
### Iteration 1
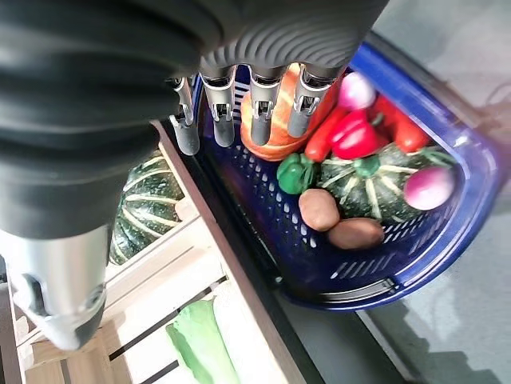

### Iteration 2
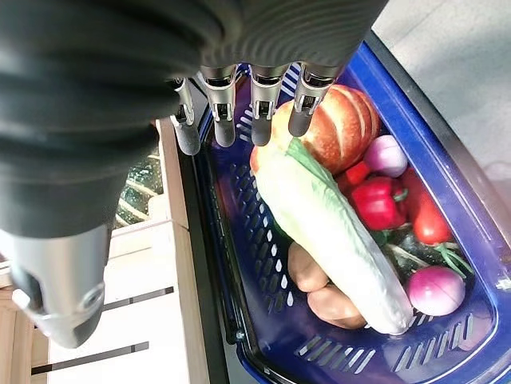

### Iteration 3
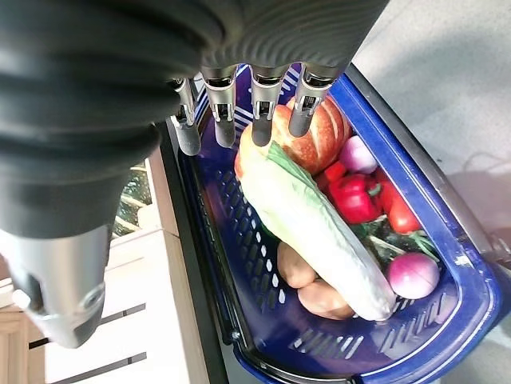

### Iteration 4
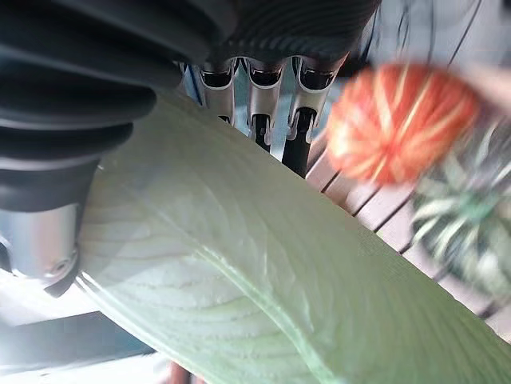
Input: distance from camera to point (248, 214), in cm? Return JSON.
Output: {"estimate_cm": 10.3}
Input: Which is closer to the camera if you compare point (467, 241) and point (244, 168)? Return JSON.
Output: {"estimate": "point (244, 168)"}
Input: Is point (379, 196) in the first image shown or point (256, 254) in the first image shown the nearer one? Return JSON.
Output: {"estimate": "point (256, 254) in the first image shown"}
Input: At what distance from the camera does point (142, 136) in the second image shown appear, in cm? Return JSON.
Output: {"estimate_cm": 6.7}
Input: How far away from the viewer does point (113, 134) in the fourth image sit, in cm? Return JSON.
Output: {"estimate_cm": 6.5}
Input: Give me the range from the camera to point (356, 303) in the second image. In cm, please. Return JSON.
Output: {"estimate_cm": 40.5}
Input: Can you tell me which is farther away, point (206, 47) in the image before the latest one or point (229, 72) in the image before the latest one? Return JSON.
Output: {"estimate": "point (229, 72) in the image before the latest one"}
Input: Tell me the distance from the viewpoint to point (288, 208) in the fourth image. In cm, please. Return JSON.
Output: {"estimate_cm": 11.0}
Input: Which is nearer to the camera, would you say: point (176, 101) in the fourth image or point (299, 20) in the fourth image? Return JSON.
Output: {"estimate": "point (299, 20) in the fourth image"}
